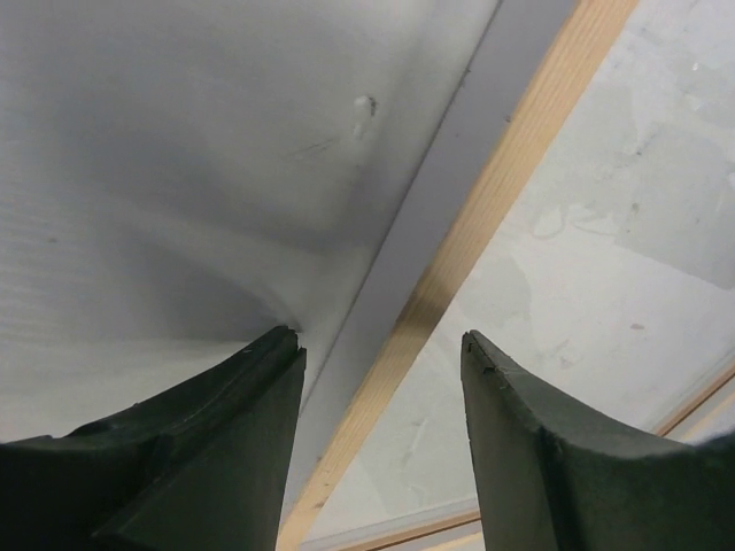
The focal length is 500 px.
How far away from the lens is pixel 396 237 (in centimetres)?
13.5

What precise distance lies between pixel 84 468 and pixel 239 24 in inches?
3.01

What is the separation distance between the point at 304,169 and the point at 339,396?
0.254 feet

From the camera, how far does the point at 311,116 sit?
10.8 centimetres

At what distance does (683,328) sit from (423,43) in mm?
248

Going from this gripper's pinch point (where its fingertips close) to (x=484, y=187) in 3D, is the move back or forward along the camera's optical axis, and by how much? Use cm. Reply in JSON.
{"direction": "back", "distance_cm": 3.3}

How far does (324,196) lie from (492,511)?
0.080 meters

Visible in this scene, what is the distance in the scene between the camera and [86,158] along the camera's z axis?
0.098m

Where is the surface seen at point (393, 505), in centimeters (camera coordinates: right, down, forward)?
(1.5, 13.4, 28.6)

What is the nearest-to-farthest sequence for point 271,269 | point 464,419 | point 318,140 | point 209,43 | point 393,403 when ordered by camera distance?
1. point 209,43
2. point 318,140
3. point 271,269
4. point 393,403
5. point 464,419

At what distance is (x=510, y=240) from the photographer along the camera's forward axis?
16.0 centimetres

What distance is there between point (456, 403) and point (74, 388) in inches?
5.99

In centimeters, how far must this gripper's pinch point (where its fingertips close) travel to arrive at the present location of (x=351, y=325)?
0.9

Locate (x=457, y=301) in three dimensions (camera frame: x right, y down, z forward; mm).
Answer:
(32, 9, 172)

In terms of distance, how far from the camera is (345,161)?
0.118m

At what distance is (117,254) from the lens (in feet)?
0.374

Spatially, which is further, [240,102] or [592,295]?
[592,295]

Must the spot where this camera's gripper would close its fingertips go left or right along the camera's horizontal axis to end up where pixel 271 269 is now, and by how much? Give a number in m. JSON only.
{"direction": "left", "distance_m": 0.029}

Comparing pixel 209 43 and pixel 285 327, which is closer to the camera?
pixel 209 43

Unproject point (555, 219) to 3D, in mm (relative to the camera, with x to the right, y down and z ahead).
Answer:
(62, -18, 161)

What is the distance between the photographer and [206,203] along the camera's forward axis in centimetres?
11.3

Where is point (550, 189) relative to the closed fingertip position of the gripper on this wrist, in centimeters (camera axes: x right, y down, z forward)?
(5.3, -4.5, 0.1)

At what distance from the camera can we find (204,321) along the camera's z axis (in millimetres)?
137

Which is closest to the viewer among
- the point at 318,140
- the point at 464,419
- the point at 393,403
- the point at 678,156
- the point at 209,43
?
the point at 209,43

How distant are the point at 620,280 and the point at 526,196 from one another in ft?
0.284

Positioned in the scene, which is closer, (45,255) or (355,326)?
(45,255)

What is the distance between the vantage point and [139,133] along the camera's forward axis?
0.098 m
